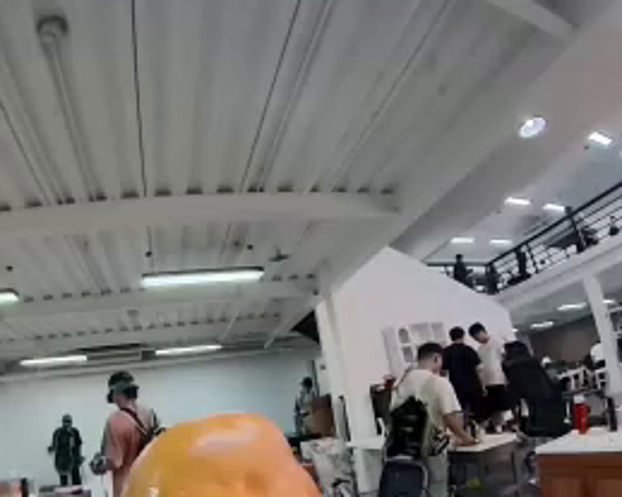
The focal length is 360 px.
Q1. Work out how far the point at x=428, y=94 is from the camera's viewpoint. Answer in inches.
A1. approx. 97.3 inches

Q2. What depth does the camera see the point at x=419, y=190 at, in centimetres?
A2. approx. 325.4 centimetres

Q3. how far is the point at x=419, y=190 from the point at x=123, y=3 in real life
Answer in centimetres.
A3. approx. 258.8 centimetres

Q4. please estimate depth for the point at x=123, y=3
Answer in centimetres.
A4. approx. 135.1 centimetres

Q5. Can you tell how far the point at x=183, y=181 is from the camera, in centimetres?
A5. approx. 252.4 centimetres

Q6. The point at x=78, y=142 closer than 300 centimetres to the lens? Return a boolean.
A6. true

